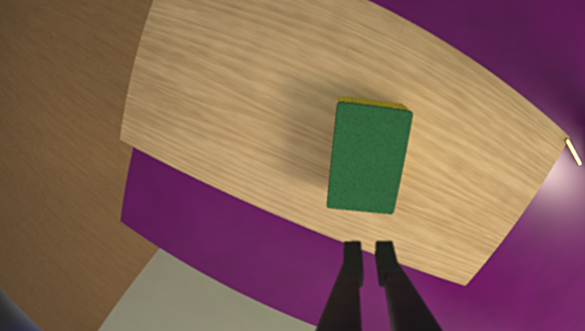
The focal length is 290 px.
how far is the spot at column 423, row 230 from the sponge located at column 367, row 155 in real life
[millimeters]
Straight line: 124 millimeters.

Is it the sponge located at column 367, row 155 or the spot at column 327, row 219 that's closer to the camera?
Looks like the sponge located at column 367, row 155.

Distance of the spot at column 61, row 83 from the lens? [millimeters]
Estimated at 1190 millimeters.

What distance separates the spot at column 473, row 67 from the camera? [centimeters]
About 21 centimeters from the camera.

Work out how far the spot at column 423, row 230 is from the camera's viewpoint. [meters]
Depth: 0.28 meters.

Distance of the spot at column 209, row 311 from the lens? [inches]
Approximately 23 inches.

